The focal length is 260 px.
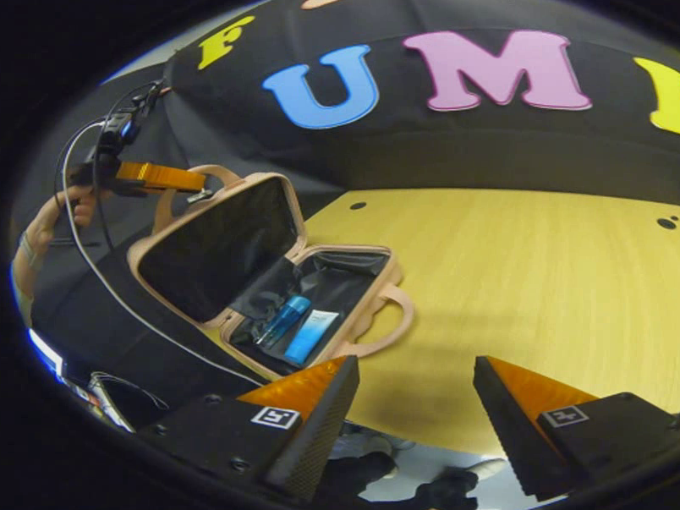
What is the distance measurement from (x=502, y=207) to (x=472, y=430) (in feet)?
1.85

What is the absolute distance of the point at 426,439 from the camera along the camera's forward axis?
0.691ft

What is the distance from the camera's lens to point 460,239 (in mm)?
496

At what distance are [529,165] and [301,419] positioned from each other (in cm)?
71.4

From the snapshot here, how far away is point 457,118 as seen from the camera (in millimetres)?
491

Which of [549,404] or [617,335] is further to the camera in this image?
[617,335]

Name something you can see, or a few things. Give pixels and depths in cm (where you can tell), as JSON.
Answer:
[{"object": "floor", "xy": [407, 458], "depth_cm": 86.0}, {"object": "wooden table", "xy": [542, 290], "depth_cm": 30.5}, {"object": "pink suitcase", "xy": [263, 273], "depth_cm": 51.3}, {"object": "blue bottle", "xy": [282, 319], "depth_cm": 45.1}, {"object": "white cable", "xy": [110, 290]}, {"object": "light blue tube", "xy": [311, 336], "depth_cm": 40.7}]

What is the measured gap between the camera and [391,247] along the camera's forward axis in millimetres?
569

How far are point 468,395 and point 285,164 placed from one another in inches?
34.05

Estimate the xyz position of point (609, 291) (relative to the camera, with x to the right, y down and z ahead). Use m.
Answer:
(0.423, 0.056, 0.226)

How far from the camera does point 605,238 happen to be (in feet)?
0.99

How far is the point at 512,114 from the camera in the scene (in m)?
0.39

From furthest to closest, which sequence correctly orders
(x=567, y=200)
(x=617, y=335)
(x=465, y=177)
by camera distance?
(x=465, y=177) → (x=567, y=200) → (x=617, y=335)

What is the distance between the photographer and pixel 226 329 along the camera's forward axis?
419 millimetres

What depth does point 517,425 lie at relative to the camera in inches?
2.19

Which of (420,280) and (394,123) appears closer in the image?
(420,280)

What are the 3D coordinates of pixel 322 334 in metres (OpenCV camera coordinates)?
(-0.034, 0.147, 0.409)

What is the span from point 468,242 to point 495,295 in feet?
0.56
